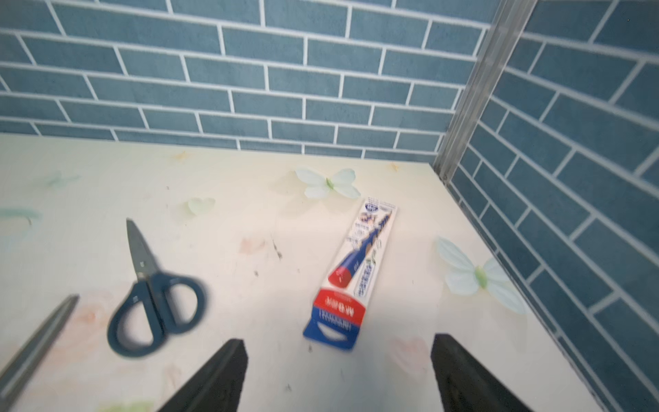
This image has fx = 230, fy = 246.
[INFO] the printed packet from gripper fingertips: 13cm
